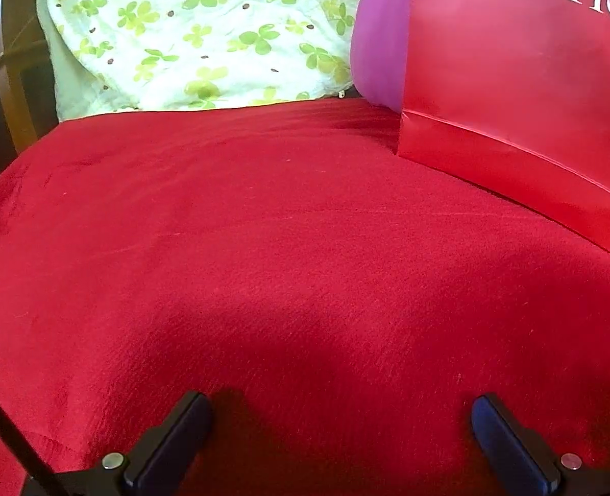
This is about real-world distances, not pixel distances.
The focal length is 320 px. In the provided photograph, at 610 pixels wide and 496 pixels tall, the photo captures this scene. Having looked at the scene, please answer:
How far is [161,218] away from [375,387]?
0.193m

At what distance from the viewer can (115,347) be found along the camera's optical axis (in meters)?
0.130

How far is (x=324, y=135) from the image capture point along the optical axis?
0.299 meters

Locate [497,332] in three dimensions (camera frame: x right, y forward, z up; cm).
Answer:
(8.2, 11.1, -3.3)

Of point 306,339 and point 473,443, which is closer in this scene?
point 473,443

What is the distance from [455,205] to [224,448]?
18.3 cm

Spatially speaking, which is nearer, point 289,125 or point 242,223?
point 242,223

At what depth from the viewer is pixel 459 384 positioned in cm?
9.7

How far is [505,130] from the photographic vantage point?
16.8 cm

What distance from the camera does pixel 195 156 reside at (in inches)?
12.43

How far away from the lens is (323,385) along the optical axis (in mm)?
104

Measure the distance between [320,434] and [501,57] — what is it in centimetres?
22.9

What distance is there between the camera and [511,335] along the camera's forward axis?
4.28 inches

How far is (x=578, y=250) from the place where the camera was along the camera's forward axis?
0.469 feet

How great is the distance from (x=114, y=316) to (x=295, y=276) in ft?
0.338

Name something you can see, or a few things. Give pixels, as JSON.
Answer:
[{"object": "red paper bag", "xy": [564, 75]}]

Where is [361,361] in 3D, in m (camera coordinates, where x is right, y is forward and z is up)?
(0.021, 0.110, -0.042)

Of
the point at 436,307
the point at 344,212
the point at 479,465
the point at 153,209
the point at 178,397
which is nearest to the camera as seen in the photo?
the point at 479,465
